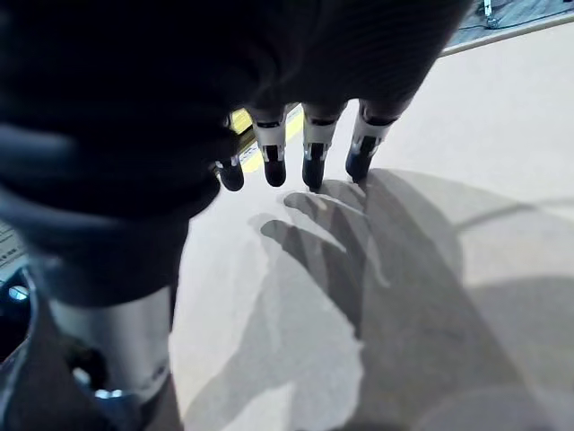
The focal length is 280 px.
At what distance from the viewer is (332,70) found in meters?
0.075

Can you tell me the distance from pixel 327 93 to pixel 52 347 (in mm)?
104

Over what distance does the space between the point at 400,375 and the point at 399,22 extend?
91 mm

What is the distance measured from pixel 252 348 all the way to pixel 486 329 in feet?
0.261

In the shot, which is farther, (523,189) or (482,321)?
(523,189)

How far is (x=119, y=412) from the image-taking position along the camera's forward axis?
7.9cm

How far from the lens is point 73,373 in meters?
0.071

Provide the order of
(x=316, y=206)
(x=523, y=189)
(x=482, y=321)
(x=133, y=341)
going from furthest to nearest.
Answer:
1. (x=316, y=206)
2. (x=523, y=189)
3. (x=482, y=321)
4. (x=133, y=341)

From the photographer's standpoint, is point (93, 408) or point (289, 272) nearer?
point (93, 408)

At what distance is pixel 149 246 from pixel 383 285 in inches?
3.36

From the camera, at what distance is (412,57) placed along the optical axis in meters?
0.072

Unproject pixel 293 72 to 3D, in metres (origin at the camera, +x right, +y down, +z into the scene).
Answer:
(0.005, -0.039, 0.070)

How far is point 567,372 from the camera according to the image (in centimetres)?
6.6

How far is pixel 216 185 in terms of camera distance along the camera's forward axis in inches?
2.60

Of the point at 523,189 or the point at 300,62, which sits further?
the point at 523,189

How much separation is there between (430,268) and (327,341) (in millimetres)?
46

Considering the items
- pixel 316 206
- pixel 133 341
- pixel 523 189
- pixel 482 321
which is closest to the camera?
pixel 133 341

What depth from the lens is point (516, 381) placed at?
0.071 meters

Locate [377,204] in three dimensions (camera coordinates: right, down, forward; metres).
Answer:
(0.050, -0.012, 0.138)

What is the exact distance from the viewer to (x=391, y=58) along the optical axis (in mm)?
72

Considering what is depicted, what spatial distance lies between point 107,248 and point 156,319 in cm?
2.2

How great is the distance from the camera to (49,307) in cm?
6.5

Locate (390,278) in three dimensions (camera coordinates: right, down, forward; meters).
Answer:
(0.044, 0.019, 0.108)
